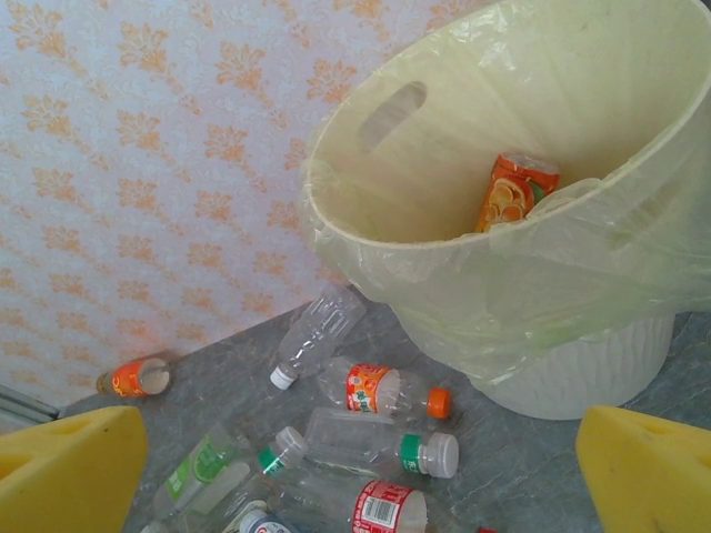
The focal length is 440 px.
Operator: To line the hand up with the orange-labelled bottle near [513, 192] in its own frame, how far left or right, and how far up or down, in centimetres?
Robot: Shift 14.8 cm right and 4.9 cm down.
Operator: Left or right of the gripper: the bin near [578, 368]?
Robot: The bin near [578, 368]? right.
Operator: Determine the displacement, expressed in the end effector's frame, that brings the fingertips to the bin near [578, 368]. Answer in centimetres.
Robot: It's 15.7 cm right, 13.1 cm down and 17.8 cm forward.
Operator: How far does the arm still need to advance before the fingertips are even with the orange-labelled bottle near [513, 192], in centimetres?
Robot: Estimated 33.6 cm.
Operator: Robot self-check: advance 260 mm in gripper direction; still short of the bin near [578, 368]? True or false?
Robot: false
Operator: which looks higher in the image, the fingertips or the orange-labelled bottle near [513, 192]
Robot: The orange-labelled bottle near [513, 192] is higher in the image.
